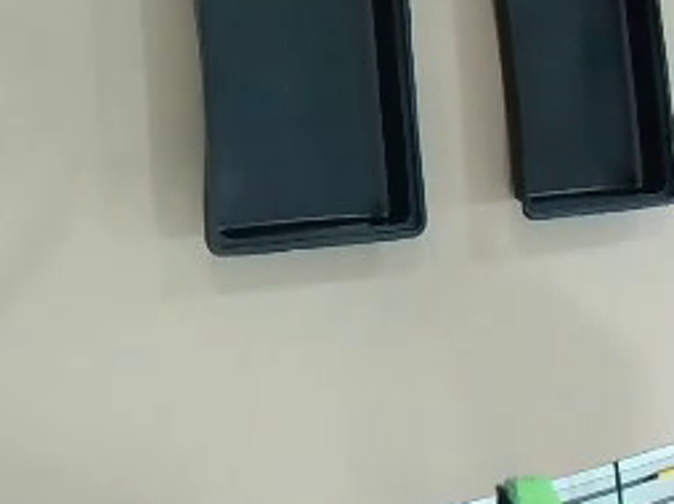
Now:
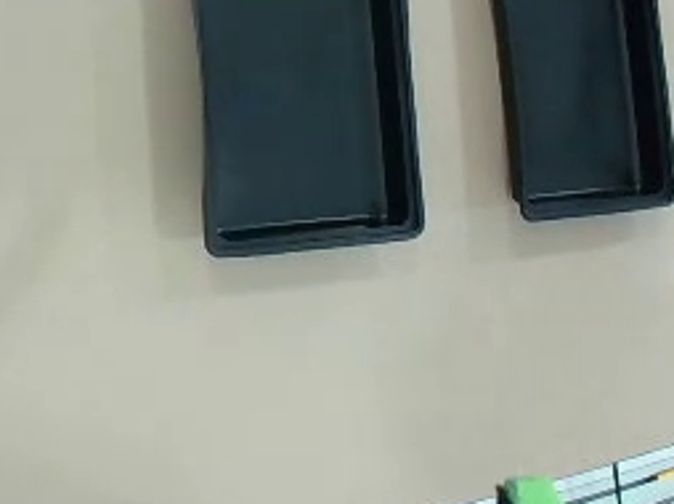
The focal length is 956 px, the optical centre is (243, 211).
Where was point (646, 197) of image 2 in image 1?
[647, 196]
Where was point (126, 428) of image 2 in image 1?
[126, 427]
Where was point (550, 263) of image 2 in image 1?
[551, 262]
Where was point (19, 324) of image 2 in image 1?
[19, 323]
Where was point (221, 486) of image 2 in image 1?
[221, 485]
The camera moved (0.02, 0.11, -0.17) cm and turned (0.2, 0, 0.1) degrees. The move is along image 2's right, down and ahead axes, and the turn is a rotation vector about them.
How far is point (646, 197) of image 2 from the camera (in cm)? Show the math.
Same point in image 1: (647, 196)
Lens distortion: too large to triangulate
Depth ≈ 63.7 cm
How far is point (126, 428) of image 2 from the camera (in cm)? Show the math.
Same point in image 1: (126, 427)
Lens distortion: small
With the camera's turn undone = (126, 427) rotated by (-0.2, 0, -0.1) degrees = (126, 431)
Parallax in y = 431 - 428 = 3 px, too small to triangulate
Depth ≈ 55.9 cm
